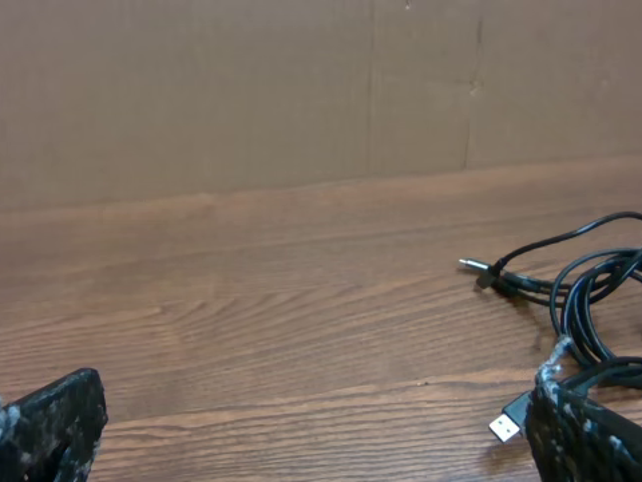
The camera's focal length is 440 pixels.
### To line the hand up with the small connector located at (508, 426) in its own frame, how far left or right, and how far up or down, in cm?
Go 11 centimetres right and 13 centimetres down.

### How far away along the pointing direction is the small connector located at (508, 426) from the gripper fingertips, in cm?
Looks like 10 centimetres.

